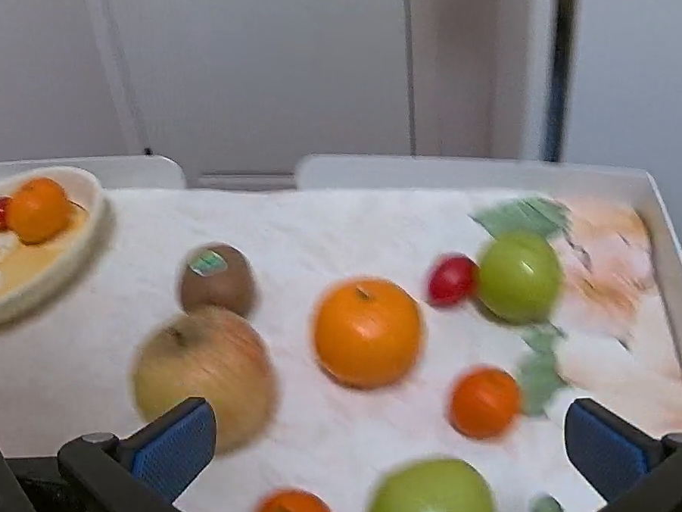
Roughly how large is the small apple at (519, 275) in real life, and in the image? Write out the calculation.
True size ≈ 5.4 cm
Edge pixels: (508, 322), (530, 232)
Size in pixels = √((530 − 508)² + (322 − 232)²) = 93 px
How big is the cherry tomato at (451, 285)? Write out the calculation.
True size ≈ 3.1 cm
Edge pixels: (451, 254), (451, 305)
Size in pixels = 305 − 254 = 51 px
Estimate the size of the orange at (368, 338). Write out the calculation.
True size ≈ 5.8 cm
Edge pixels: (368, 278), (368, 388)
Size in pixels = 388 − 278 = 110 px
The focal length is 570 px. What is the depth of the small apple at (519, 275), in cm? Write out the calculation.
Distance = focal length × true size ÷ size in pixels = 570 × 5.4 ÷ 93 = 33.1 cm
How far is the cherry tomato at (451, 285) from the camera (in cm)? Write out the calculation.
Distance = focal length × true size ÷ size in pixels = 570 × 3.1 ÷ 51 = 34.6 cm
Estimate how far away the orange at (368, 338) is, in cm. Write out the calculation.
Distance = focal length × true size ÷ size in pixels = 570 × 5.8 ÷ 110 = 30.1 cm
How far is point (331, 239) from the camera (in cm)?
40.6
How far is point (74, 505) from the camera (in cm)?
7.8
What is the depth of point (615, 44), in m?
0.399
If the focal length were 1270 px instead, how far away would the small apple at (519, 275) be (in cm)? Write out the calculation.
Distance = focal length × true size ÷ size in pixels = 1270 × 5.4 ÷ 93 = 73.7 cm
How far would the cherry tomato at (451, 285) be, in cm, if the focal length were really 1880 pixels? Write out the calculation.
Distance = focal length × true size ÷ size in pixels = 1880 × 3.1 ÷ 51 = 114.3 cm
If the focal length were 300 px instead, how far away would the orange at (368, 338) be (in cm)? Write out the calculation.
Distance = focal length × true size ÷ size in pixels = 300 × 5.8 ÷ 110 = 15.8 cm
